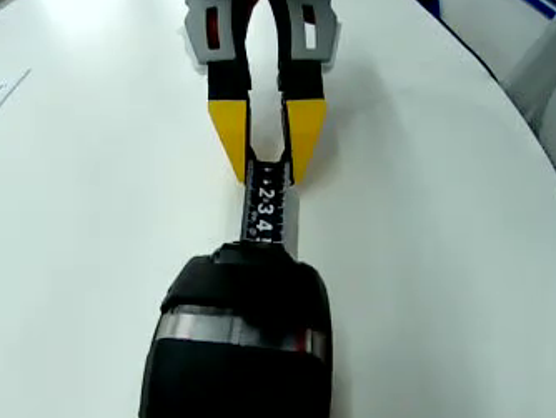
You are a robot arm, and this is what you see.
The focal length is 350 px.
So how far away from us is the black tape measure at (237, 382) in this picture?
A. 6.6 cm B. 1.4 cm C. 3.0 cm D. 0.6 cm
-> A. 6.6 cm
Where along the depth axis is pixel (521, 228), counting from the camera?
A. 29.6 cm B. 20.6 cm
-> B. 20.6 cm
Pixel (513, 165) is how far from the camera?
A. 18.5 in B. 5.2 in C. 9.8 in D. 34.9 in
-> C. 9.8 in
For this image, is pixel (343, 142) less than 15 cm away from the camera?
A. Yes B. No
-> B. No
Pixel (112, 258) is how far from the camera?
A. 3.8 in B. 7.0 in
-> B. 7.0 in
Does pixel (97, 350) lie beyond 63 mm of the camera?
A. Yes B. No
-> A. Yes
